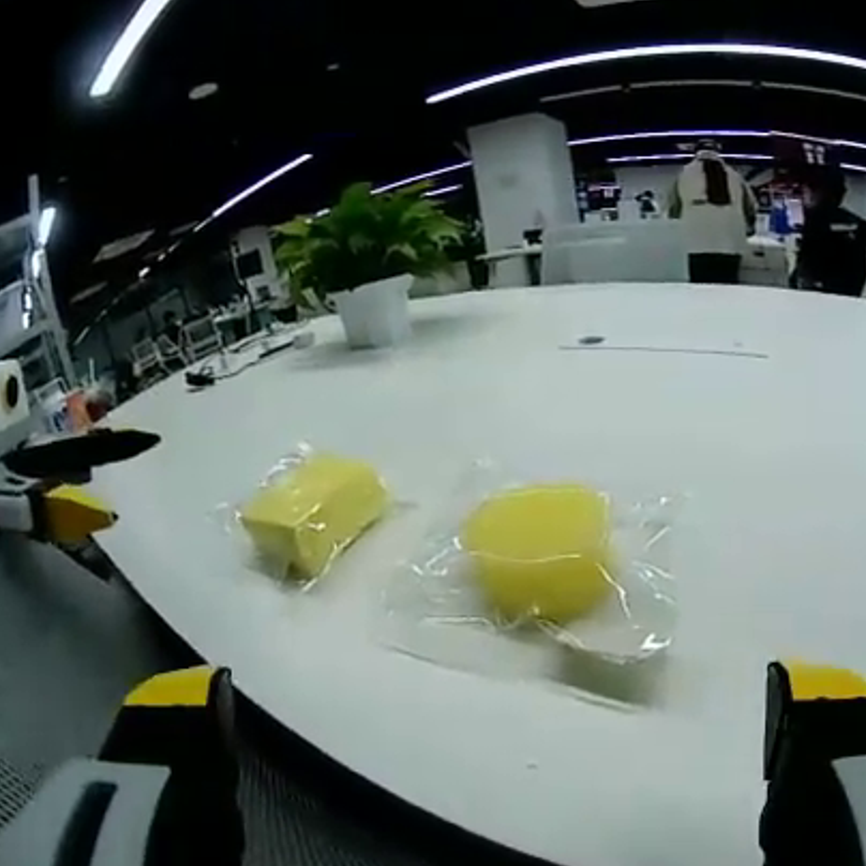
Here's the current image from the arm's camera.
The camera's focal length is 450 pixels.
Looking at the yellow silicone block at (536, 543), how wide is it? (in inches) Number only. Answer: 2.7
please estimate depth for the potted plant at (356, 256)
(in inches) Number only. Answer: 27.8
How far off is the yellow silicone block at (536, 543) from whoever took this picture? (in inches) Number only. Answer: 8.6
